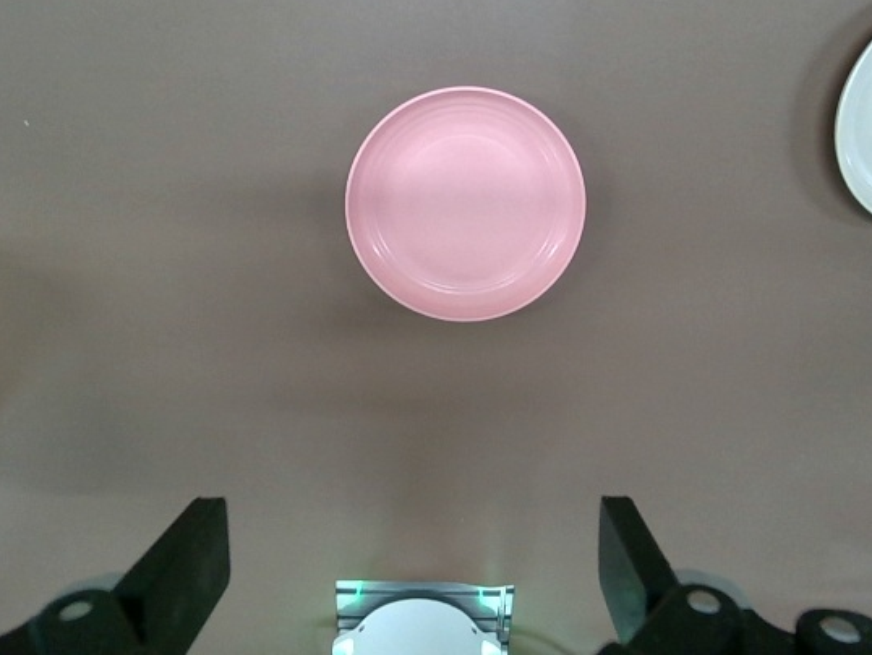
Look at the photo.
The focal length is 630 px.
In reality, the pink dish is 198 millimeters wide.
